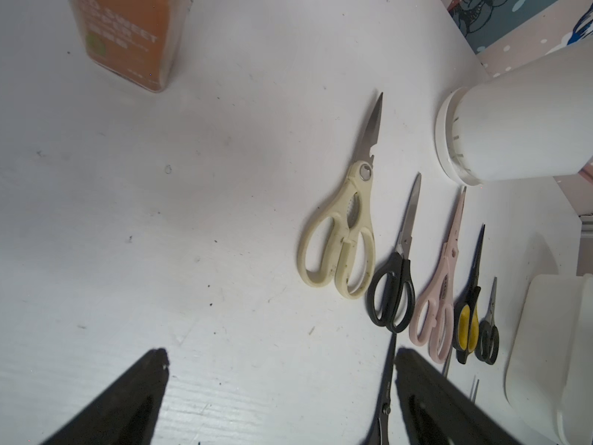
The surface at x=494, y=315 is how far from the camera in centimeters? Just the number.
39.3
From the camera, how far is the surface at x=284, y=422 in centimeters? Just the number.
20.7
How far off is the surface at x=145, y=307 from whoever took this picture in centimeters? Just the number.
15.4
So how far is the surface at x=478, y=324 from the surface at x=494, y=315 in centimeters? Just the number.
5.8
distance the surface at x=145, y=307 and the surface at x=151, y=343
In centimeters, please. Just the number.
2.2
